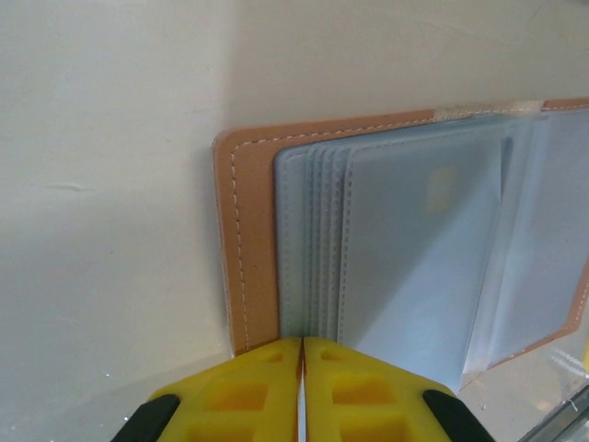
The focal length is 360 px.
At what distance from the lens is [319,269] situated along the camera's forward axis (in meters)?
0.087

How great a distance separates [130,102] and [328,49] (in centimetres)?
4.4

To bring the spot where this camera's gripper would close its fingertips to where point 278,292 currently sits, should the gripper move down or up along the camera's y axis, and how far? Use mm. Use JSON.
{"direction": "up", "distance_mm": 18}

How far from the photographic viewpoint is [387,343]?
10.4 cm

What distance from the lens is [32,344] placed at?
66 mm

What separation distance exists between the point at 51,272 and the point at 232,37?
55mm

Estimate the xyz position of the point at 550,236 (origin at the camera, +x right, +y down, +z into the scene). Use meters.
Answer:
(0.098, 0.006, 0.137)

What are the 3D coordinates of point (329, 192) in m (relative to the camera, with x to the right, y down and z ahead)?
(0.008, -0.006, 0.082)

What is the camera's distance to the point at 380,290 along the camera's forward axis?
0.097 metres

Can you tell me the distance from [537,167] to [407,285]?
6.6cm

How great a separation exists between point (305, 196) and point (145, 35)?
43 mm

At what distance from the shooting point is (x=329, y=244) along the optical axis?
0.086 metres

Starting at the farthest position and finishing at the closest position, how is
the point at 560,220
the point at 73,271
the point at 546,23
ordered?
the point at 560,220, the point at 546,23, the point at 73,271

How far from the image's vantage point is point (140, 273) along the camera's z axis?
7.3 cm

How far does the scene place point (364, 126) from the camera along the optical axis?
0.289 ft

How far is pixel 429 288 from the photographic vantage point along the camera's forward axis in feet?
0.351

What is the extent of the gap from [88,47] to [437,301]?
0.353 feet

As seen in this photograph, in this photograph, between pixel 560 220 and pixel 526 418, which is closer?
pixel 560 220

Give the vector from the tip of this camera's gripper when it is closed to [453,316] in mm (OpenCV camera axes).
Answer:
(50, -4, 24)

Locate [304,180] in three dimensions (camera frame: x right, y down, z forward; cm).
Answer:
(0.2, -0.9, 8.0)

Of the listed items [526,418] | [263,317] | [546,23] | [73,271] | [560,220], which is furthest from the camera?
[526,418]

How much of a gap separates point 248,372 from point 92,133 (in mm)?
53

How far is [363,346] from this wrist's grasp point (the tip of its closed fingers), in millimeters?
18

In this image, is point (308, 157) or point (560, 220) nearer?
point (308, 157)

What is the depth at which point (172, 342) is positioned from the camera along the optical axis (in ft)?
0.265

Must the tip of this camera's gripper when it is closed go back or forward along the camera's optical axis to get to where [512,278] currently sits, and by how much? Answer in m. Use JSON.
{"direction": "forward", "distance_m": 0.038}

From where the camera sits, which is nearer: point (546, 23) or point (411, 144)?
point (411, 144)
